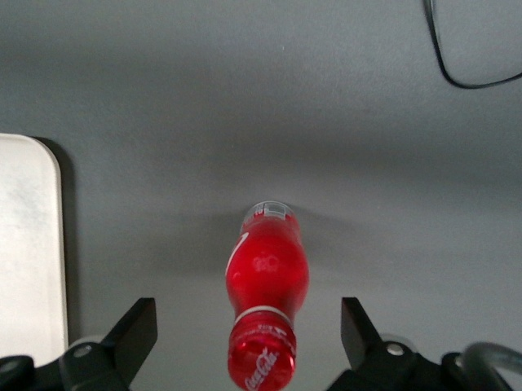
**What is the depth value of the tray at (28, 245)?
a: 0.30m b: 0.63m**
a

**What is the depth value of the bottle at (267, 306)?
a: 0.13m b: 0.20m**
a

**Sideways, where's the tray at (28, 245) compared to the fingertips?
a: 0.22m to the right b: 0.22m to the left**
b

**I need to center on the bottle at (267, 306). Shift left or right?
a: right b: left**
a

